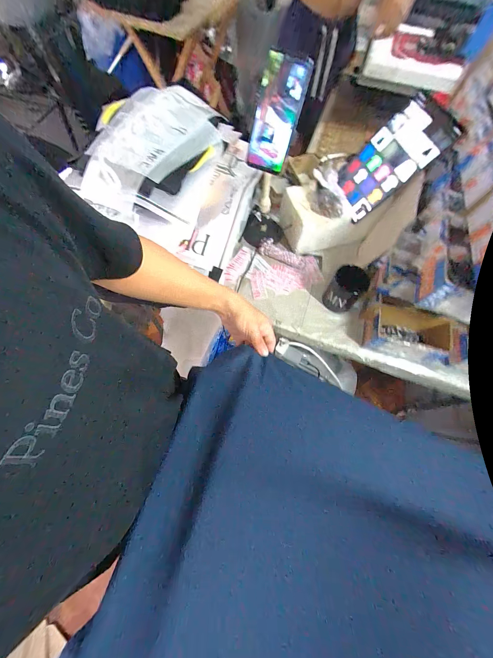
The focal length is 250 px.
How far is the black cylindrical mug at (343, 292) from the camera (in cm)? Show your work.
Edges: (359, 267), (333, 312)
True span: about 12.8 cm
Apparent span = sqrt((359 - 333)^2 + (312 - 267)^2) = 52 px
Depth = focal length * true span / apparent span = 250 * 12.8 / 52 = 61.5 cm
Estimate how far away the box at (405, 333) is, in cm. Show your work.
Edges: (363, 320), (451, 346)
True span: about 21.1 cm
Apparent span = sqrt((451 - 363)^2 + (346 - 320)^2) = 92 px
Depth = focal length * true span / apparent span = 250 * 21.1 / 92 = 57.3 cm
